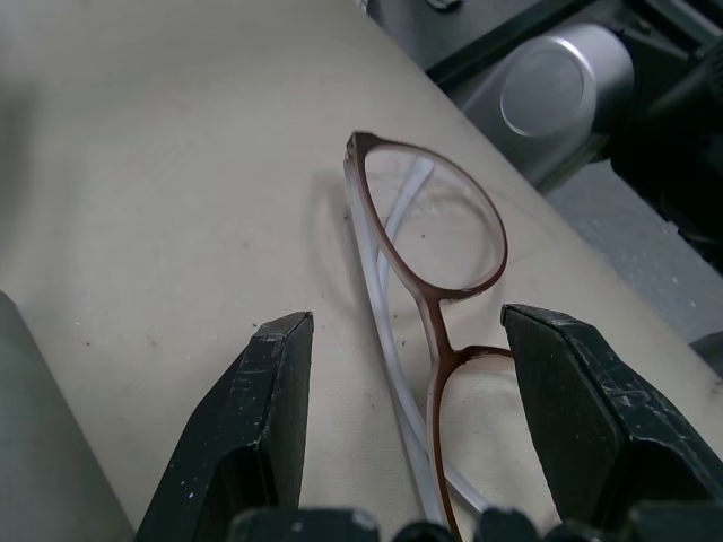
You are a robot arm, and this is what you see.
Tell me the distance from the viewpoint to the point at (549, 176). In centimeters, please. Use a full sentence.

In this image, the depth of the point at (549, 176) is roughly 29.6 centimetres.

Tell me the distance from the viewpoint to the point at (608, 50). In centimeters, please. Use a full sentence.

In this image, the depth of the point at (608, 50) is roughly 25.9 centimetres.

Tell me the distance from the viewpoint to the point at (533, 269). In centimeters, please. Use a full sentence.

In this image, the depth of the point at (533, 269) is roughly 15.7 centimetres.

